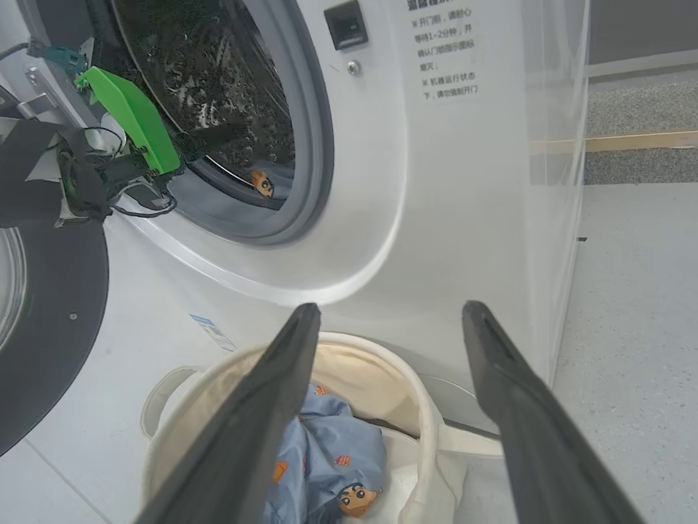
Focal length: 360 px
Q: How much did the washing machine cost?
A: The photo doesn't show what the washing machine cost, so I can't tell.
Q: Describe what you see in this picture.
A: A white front-loading washing machine stands with its door open, with a cream-coloured basket holding blue cartoon-print fabric in front of it, a green and black device at the left, and two dark gripper fingers reaching in from the bottom.
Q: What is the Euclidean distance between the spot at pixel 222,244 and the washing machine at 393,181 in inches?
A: Roughly 11.5 inches.
